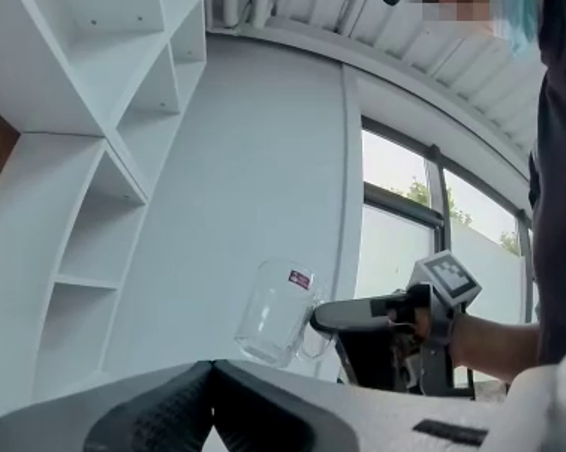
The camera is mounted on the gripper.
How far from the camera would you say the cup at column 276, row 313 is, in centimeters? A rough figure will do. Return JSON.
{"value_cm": 23}
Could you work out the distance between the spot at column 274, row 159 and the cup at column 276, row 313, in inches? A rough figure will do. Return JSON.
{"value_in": 39}
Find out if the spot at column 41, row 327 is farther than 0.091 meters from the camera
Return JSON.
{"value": true}
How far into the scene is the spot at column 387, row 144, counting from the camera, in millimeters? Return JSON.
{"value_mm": 1946}
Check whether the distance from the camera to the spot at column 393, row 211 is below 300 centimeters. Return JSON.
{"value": true}
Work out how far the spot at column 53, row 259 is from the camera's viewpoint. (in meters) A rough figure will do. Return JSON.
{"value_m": 0.22}
